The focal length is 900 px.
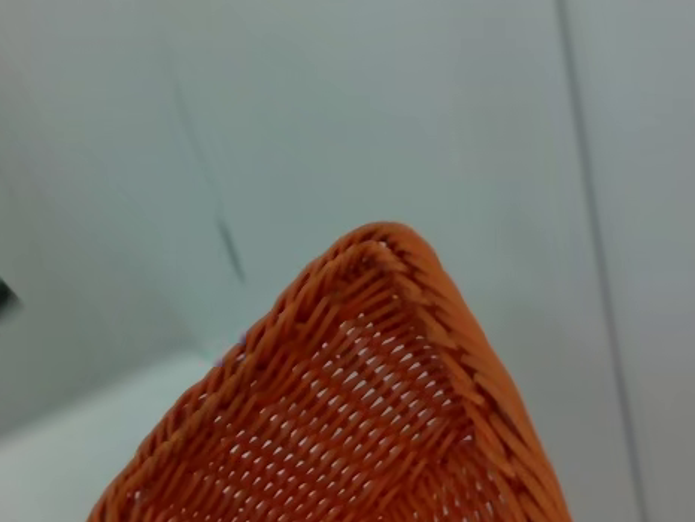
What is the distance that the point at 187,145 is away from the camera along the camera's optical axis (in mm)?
651

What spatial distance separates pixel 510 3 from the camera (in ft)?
1.069

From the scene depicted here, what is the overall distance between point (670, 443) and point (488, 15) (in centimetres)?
17.8

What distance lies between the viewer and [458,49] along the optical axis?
36.0cm

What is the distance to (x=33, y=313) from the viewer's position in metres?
1.130

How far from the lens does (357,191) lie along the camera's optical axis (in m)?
0.474

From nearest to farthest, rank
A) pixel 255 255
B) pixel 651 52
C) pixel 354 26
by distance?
pixel 651 52, pixel 354 26, pixel 255 255

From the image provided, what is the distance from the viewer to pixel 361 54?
0.420m

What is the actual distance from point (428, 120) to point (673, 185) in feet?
0.416

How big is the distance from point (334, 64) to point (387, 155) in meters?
0.053

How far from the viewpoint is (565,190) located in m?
0.341

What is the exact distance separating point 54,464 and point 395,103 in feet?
1.669

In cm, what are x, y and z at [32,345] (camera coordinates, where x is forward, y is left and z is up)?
(113.5, 39.3, -10.5)

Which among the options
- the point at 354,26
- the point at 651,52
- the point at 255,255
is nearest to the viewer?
the point at 651,52

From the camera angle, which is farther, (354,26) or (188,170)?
(188,170)

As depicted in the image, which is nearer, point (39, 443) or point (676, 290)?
point (676, 290)

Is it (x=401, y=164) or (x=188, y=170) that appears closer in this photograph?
(x=401, y=164)

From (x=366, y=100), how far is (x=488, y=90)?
0.299ft

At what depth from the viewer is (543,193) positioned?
0.352 metres

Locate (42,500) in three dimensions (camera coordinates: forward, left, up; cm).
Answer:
(72.8, 24.2, -19.0)

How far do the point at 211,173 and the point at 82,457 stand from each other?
29.1 centimetres

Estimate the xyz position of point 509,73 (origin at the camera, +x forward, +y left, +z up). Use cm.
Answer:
(34.0, -6.1, 7.1)

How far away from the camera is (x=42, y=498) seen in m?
0.730
